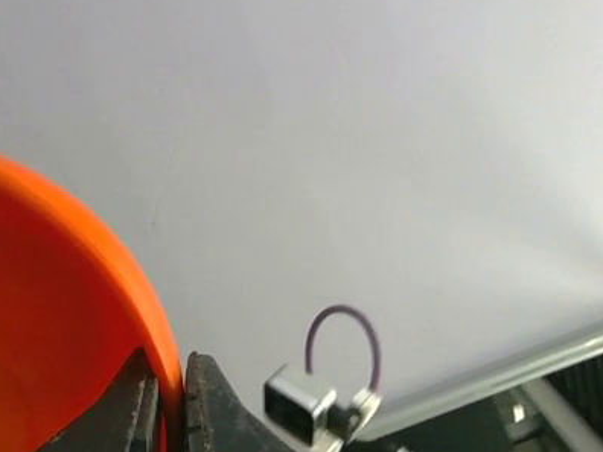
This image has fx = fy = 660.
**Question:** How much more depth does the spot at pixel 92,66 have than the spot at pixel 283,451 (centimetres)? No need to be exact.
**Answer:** 62 centimeters.

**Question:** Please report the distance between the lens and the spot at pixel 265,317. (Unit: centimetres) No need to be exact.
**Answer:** 88 centimeters.

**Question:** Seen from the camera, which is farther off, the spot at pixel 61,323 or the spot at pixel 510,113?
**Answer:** The spot at pixel 510,113.

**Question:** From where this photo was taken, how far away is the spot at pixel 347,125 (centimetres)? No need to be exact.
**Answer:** 80 centimeters.

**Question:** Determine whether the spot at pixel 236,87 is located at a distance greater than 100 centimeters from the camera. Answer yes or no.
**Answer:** No.

